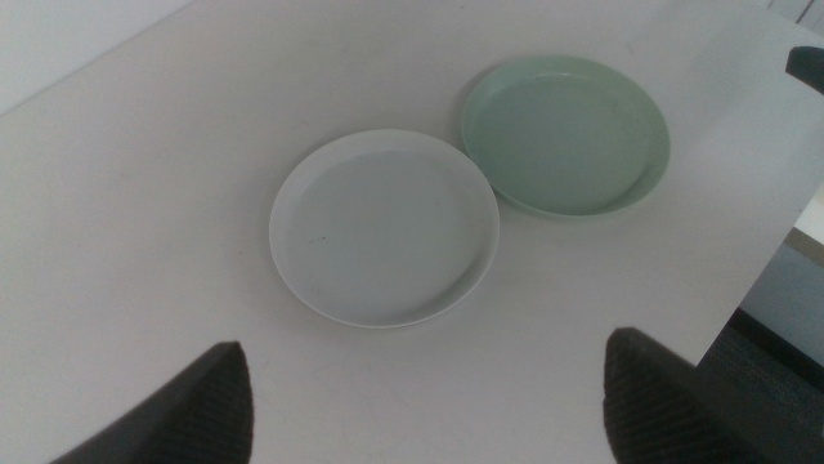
<question>Hey, how wide's the mint green bowl in centimeters? Digits only.</question>
<answer>19.2</answer>
